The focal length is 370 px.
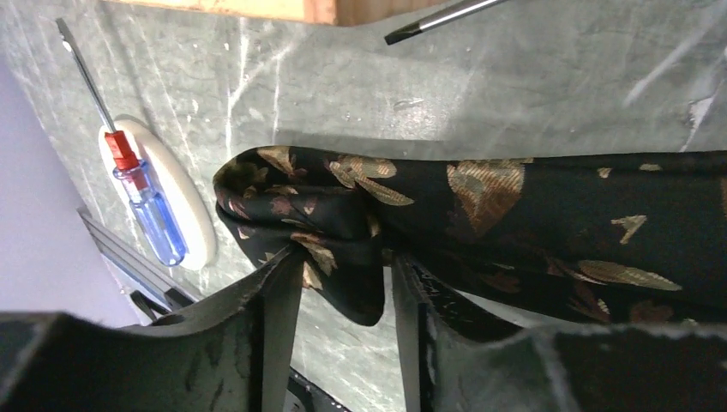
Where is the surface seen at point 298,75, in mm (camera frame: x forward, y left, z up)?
(137, 24, 49)

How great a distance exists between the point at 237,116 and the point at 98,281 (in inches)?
18.85

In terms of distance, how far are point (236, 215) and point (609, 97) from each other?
12.8 centimetres

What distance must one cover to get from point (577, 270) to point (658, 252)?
0.019m

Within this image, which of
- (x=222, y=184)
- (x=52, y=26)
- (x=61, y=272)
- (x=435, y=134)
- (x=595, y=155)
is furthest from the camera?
(x=61, y=272)

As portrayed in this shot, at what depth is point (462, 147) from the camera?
0.368 feet

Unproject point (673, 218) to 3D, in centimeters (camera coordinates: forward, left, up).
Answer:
(8.0, -6.8, -0.2)

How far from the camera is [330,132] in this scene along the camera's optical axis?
5.59 inches

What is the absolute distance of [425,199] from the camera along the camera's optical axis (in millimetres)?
116

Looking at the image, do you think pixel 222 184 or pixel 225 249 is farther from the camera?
pixel 225 249

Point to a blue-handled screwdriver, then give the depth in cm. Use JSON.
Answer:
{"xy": [154, 206], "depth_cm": 24.5}

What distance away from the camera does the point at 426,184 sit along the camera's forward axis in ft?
0.371

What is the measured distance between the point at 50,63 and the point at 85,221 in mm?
243

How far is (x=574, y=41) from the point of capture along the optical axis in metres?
0.083

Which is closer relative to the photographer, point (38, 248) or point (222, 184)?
point (222, 184)

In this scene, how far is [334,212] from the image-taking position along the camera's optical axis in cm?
12.2

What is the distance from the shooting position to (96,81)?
248 millimetres

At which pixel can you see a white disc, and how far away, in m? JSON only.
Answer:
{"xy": [193, 223], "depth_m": 0.246}

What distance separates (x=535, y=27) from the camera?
86mm
